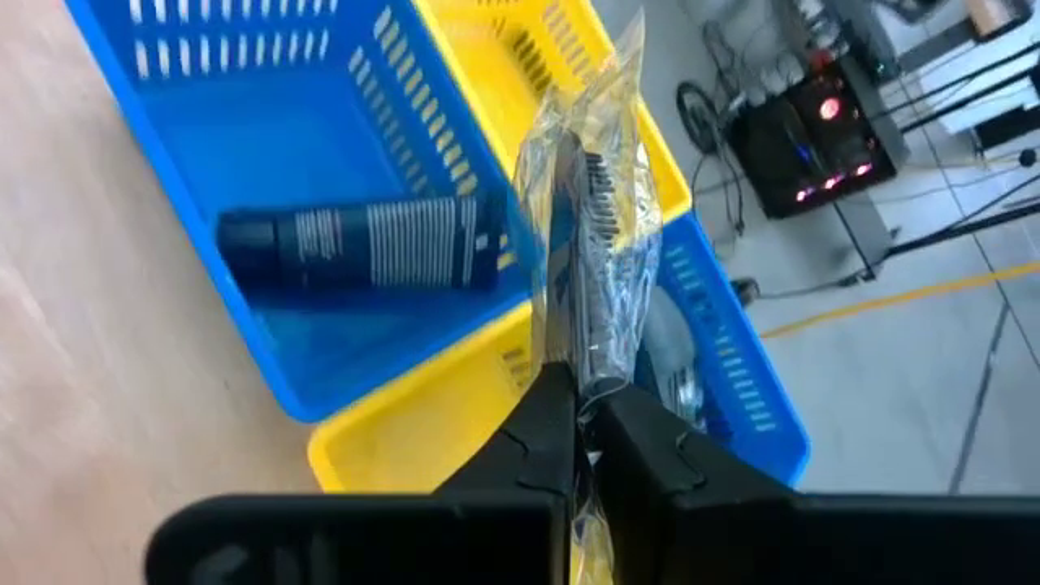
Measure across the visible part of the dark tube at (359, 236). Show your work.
True size ≈ 3.1 cm
Opposite edges: (359, 204), (360, 288)
Apparent size = √((360 − 359)² + (288 − 204)²) = 84 px
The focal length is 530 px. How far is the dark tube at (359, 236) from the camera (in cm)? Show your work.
Distance from the camera = focal length × true size ÷ apparent size = 530 × 3.1 ÷ 84 = 19.6 cm
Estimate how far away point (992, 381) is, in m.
3.105
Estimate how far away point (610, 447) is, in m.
0.079
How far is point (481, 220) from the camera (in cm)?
20.7
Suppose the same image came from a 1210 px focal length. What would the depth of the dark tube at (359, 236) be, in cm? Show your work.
Distance from the camera = focal length × true size ÷ apparent size = 1210 × 3.1 ÷ 84 = 44.7 cm
